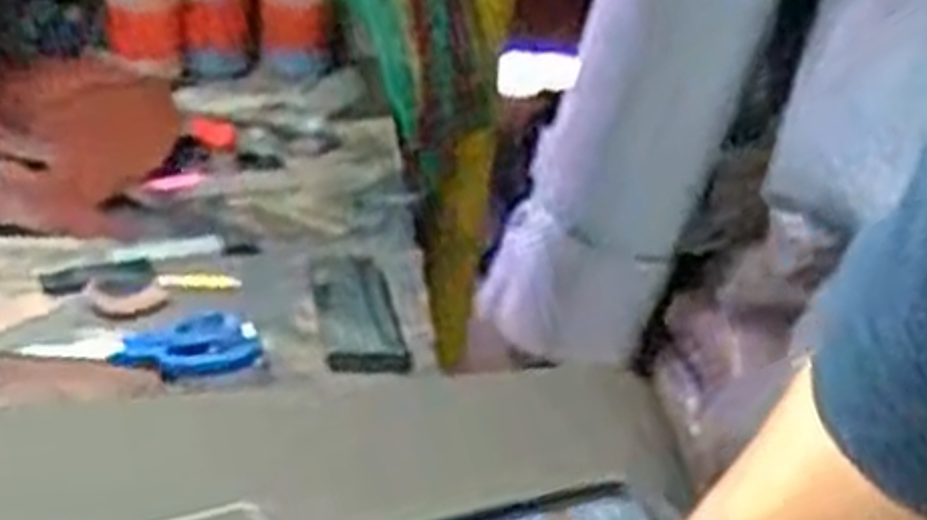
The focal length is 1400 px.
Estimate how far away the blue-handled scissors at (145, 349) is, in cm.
90.7
